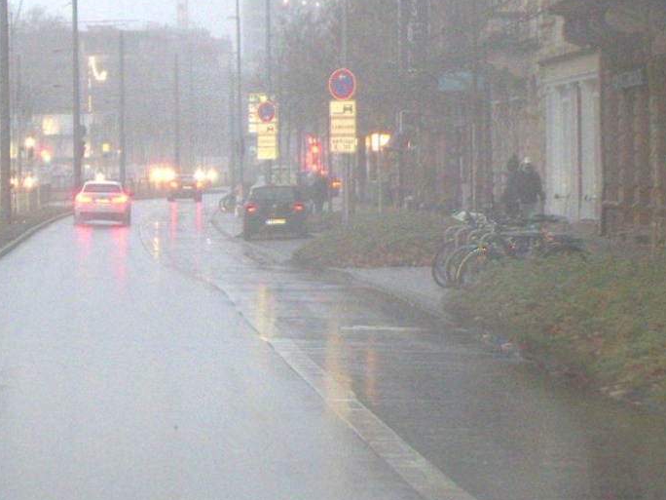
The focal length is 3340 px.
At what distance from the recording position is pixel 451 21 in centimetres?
6487

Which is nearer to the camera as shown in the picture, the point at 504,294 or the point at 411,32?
the point at 504,294

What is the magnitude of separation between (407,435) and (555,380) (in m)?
33.3

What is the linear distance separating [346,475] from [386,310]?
10.7ft

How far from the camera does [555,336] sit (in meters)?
32.5

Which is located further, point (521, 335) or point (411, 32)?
point (411, 32)

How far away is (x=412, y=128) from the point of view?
6510 cm

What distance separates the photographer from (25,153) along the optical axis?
54565 millimetres

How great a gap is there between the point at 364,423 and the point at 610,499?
4630cm

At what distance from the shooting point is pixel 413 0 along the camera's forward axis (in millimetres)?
64901

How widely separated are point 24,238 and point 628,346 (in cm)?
2759

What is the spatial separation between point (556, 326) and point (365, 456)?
32.7m

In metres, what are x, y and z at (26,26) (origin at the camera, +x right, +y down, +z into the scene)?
(-5.01, -3.62, 54.40)

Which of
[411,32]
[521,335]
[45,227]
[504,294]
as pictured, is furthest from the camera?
[411,32]

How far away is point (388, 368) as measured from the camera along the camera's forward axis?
64.9 m

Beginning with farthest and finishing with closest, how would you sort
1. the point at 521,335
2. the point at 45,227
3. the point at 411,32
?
1. the point at 411,32
2. the point at 45,227
3. the point at 521,335

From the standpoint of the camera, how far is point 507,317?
3627cm

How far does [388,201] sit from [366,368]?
3270mm

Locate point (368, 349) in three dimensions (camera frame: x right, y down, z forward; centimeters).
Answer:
(68, 192, 6513)

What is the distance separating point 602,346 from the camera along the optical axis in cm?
2873

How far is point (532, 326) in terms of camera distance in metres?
35.0

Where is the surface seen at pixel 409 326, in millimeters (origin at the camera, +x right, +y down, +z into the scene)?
(1475, 1488, 64968)
